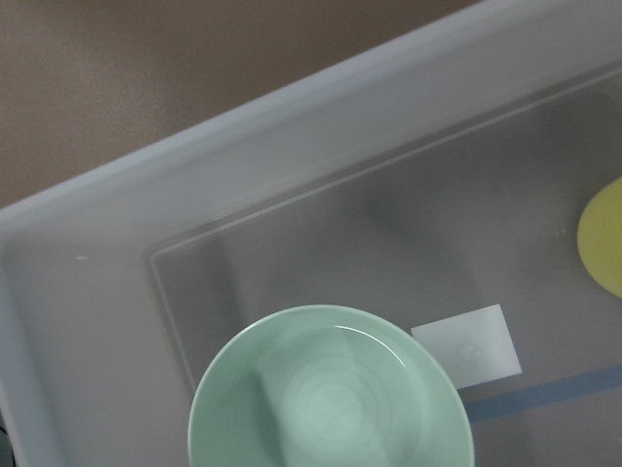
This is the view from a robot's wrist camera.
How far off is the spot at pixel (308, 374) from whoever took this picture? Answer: 23.7 centimetres
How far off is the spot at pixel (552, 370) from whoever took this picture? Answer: 21.8 centimetres
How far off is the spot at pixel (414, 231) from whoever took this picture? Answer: 23.2 centimetres
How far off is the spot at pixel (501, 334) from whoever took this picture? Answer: 22.3 centimetres
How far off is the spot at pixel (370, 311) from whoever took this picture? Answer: 23.5 centimetres
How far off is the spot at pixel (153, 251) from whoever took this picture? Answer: 25.6 centimetres
